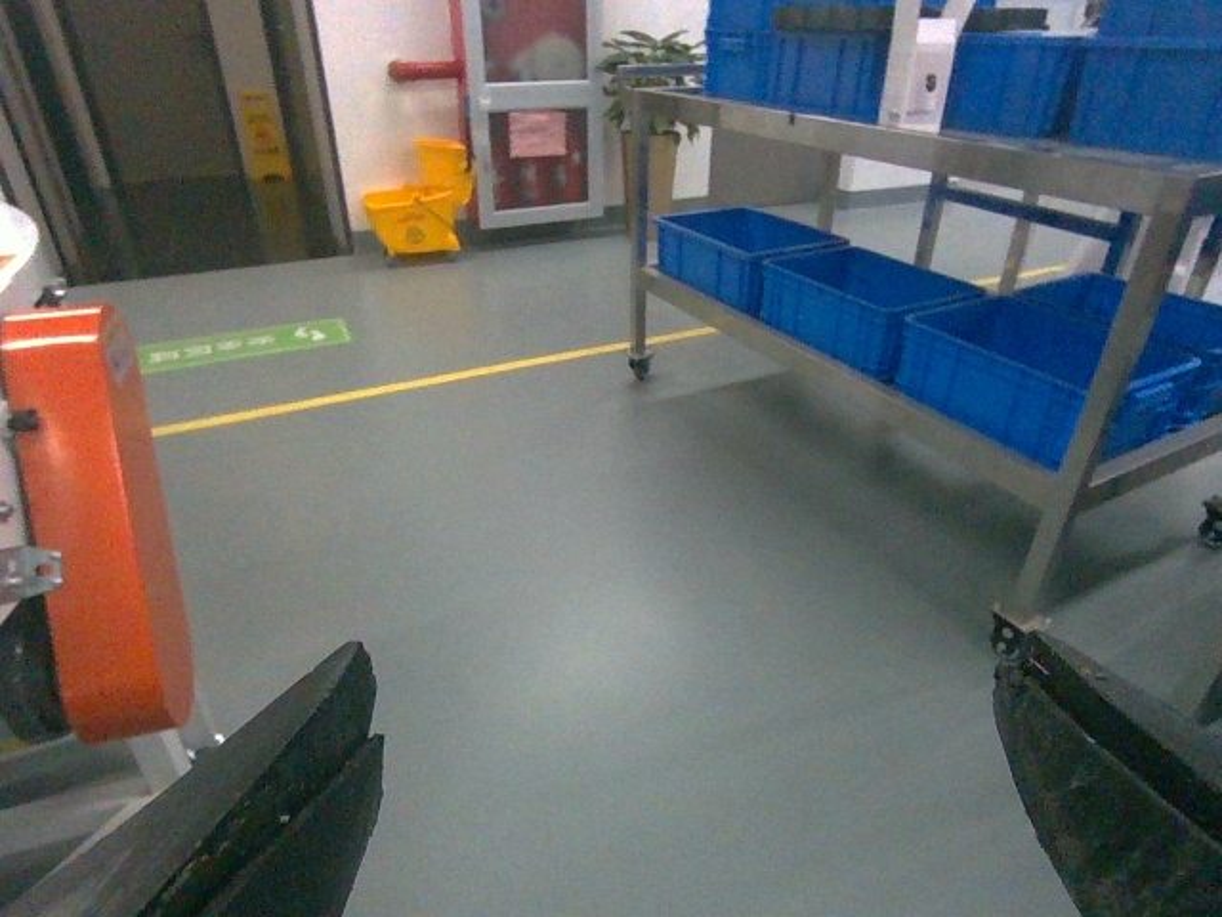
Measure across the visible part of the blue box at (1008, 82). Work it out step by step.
Real size ≈ 22.0 cm
Edge pixels: (952, 76), (1067, 89)
Apparent size = sqrt((1067 - 952)^2 + (89 - 76)^2) = 116 px
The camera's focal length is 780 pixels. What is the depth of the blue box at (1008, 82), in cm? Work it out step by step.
Distance from the camera = focal length * real size / apparent size = 780 * 22.0 / 116 = 147.9 cm
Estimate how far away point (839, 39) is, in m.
1.660
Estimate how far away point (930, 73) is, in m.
1.482
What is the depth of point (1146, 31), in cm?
129.9
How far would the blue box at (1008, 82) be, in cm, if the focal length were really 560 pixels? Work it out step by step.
Distance from the camera = focal length * real size / apparent size = 560 * 22.0 / 116 = 106.2 cm
